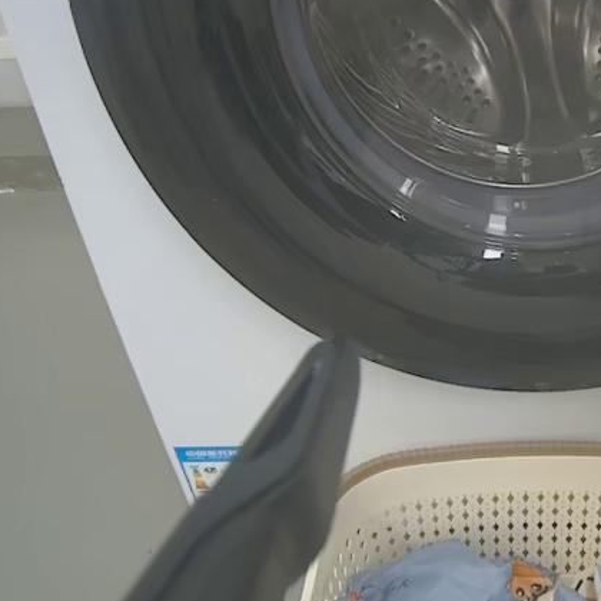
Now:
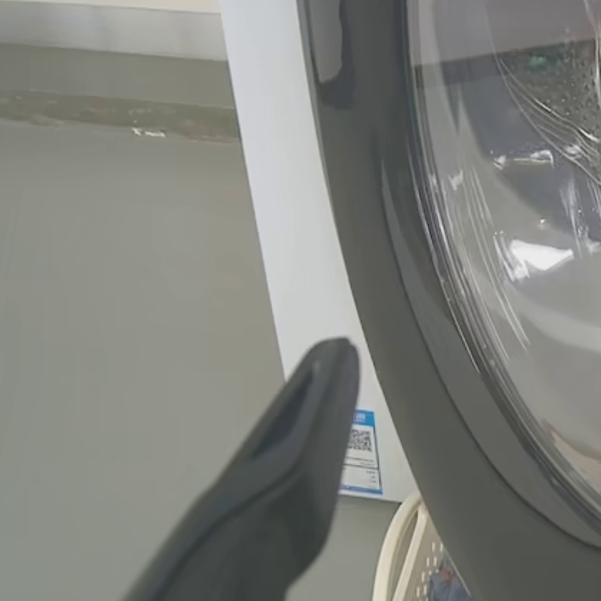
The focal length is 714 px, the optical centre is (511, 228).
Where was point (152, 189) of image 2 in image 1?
[7, 251]
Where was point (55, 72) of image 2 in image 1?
out of view
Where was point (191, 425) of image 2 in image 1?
[73, 493]
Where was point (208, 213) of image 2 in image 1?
[71, 269]
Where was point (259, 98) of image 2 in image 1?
[82, 146]
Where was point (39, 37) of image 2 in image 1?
out of view
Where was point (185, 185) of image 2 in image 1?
[43, 242]
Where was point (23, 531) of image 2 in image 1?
out of view
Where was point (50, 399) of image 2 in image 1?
out of view
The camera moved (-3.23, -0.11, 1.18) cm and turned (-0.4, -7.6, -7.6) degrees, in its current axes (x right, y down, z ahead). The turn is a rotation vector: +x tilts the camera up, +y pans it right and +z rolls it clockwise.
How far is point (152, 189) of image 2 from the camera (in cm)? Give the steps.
Match in image 1: (7, 251)
Lens distortion: too large to triangulate
Depth by eye ~ 111.1 cm
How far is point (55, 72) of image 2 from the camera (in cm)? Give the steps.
Match in image 1: out of view, so can't triangulate
Depth by eye ~ 134.3 cm
